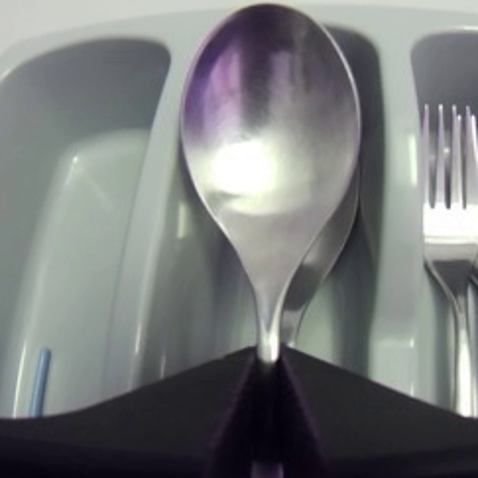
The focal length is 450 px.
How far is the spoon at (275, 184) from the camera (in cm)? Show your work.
Physical span ≈ 3.6 cm
Opposite edges: (193, 184), (349, 184)
Span in the image = 349 - 193 = 156 px
Depth = focal length · physical span / span in the image = 450 · 3.6 / 156 = 10.4 cm
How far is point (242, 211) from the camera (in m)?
0.102
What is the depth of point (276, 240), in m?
0.101
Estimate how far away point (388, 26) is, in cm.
12.7
